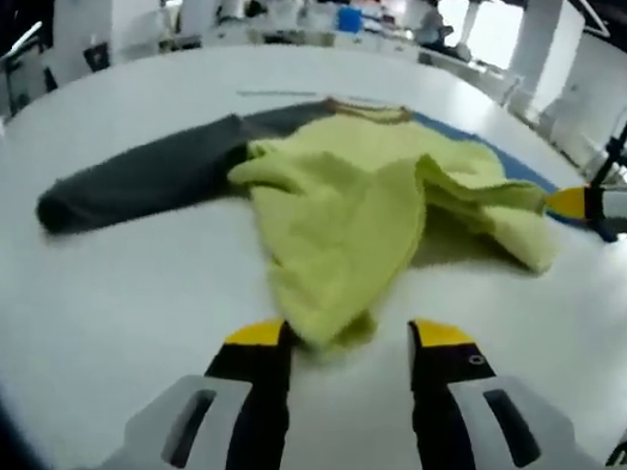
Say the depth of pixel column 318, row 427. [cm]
Roughly 9.3 centimetres.
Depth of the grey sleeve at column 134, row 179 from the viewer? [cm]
It's 18.6 centimetres away.
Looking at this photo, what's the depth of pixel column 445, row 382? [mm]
Roughly 65 millimetres.
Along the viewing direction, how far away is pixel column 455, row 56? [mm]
Roughly 1878 millimetres from the viewpoint.
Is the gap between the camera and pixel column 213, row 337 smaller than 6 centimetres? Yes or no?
no
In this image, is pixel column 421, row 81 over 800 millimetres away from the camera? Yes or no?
no
